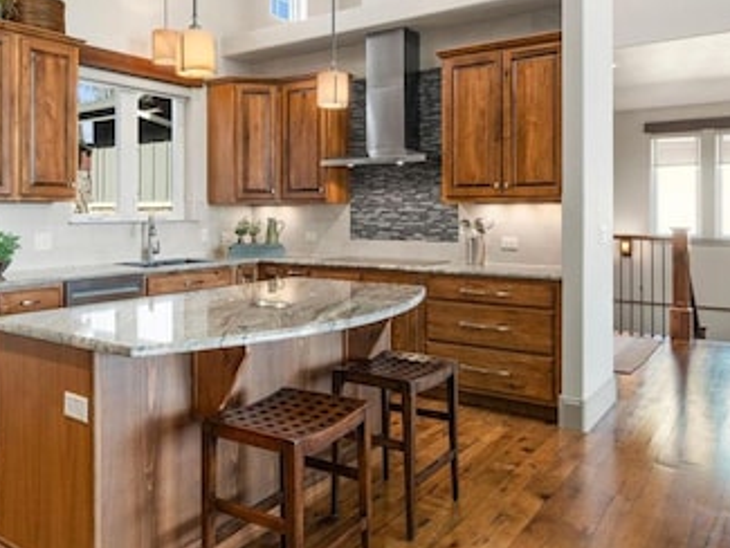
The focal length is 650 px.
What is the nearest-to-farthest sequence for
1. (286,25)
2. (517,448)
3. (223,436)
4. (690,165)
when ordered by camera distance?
(223,436) → (517,448) → (286,25) → (690,165)

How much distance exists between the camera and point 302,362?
2.87m

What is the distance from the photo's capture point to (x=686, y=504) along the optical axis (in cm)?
309

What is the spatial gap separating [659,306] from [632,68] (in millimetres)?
3269

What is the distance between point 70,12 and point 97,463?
12.2 feet

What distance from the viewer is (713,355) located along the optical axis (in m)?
6.26

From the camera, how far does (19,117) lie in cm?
367

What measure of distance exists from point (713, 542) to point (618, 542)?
0.36 meters

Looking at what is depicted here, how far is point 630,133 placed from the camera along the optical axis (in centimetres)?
957

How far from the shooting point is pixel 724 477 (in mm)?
3417

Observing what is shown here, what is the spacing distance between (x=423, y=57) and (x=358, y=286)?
2.68m

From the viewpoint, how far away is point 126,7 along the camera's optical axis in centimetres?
479

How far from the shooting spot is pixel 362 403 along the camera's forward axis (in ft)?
7.49

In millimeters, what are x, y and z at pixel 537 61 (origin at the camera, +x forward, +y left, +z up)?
(4235, -1086, 1375)

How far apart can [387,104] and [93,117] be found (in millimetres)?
2272

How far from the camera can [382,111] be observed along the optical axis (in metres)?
4.93

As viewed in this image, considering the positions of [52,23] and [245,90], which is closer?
[52,23]

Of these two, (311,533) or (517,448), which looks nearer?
(311,533)

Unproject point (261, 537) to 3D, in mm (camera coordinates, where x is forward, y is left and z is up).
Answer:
(2580, 417, -1021)

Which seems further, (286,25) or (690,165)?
(690,165)

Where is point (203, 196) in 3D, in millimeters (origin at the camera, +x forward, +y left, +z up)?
(5551, 1439, 692)

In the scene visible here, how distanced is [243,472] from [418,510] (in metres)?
0.80

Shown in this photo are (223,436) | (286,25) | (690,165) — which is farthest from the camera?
(690,165)
